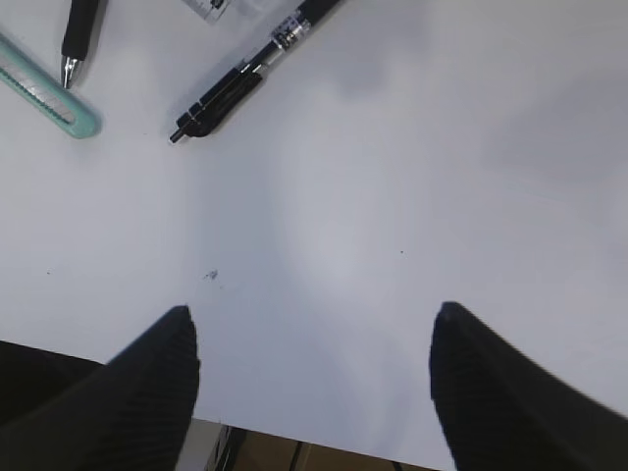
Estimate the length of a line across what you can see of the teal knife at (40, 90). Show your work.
True span ≈ 1.7 cm
Edges: (30, 103), (52, 77)
Span in pixels = √((52 − 30)² + (103 − 77)²) = 34 px
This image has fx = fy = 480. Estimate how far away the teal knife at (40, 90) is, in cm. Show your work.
Distance = focal length × true span / span in pixels = 480 × 1.7 / 34 = 24.0 cm
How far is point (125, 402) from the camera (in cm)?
7.8
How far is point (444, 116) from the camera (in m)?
0.26
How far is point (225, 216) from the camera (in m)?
0.28
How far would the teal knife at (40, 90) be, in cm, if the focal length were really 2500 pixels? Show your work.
Distance = focal length × true span / span in pixels = 2500 × 1.7 / 34 = 125.0 cm
